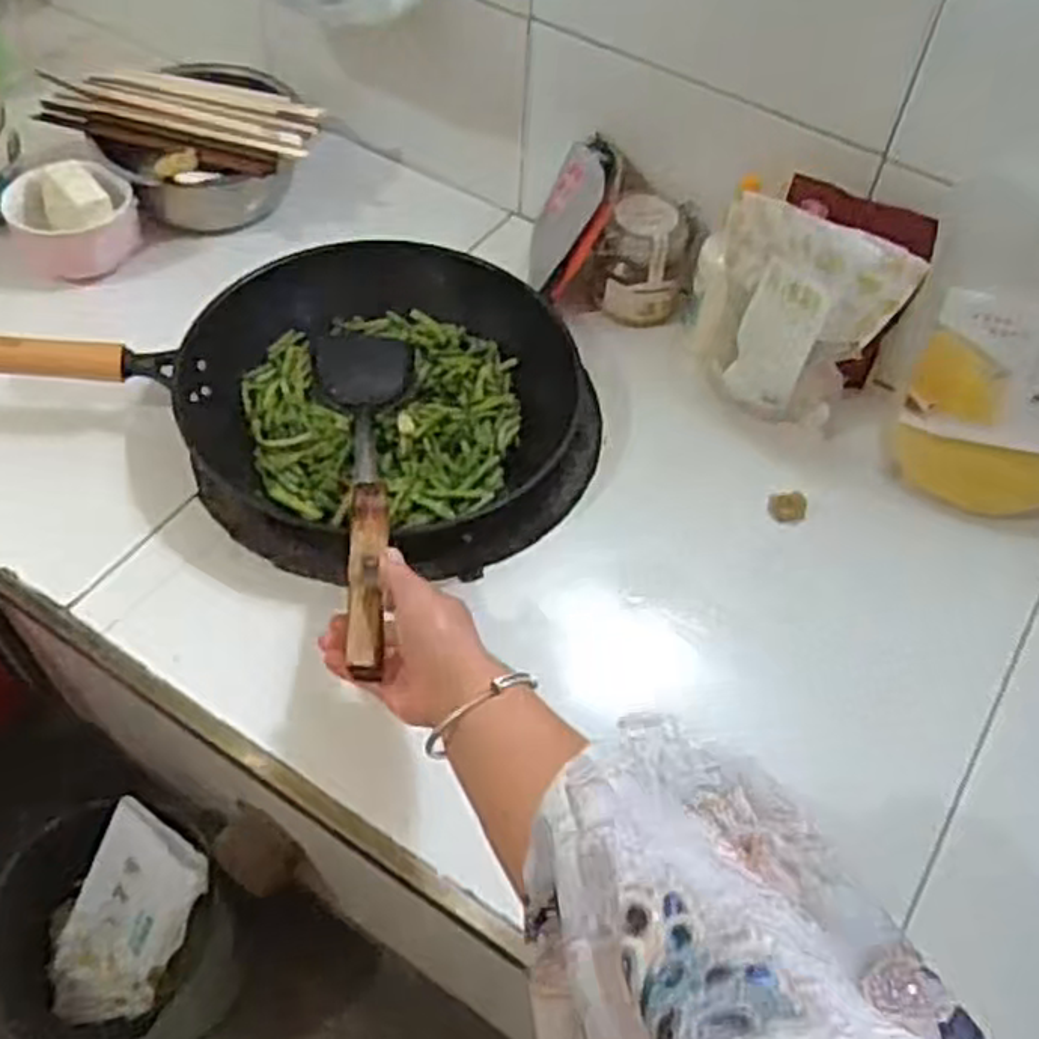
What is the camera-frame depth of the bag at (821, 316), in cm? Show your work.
Edges: (834, 221), (742, 407)
Real size across the view ≈ 17.2 cm
Size in pixels = √((834 - 742)² + (407 - 221)²) = 208 px
Focal length ≈ 1010 px
Distance from the camera = focal length · real size / size in pixels = 1010 · 17.2 / 208 = 83.5 cm
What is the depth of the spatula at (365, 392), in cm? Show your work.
Edges: (363, 334), (363, 681)
Real size across the view ≈ 26.6 cm
Size in pixels = 681 - 334 = 347 px
Distance from the camera = focal length · real size / size in pixels = 1010 · 26.6 / 347 = 77.4 cm
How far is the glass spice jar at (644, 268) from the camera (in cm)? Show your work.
Edges: (652, 193), (637, 327)
Real size across the view ≈ 12.3 cm
Size in pixels = √((652 - 637)² + (327 - 193)²) = 135 px
Distance from the camera = focal length · real size / size in pixels = 1010 · 12.3 / 135 = 92.0 cm
